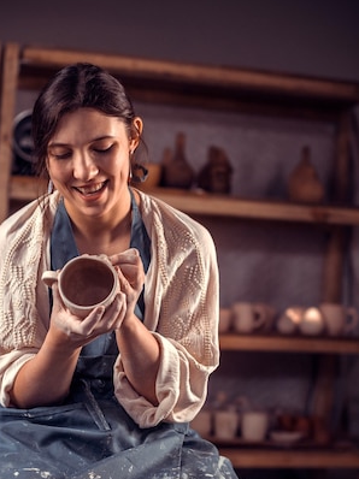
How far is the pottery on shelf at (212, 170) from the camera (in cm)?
387.1
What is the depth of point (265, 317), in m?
3.962
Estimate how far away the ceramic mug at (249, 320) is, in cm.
390.8
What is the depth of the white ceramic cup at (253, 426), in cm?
391.8
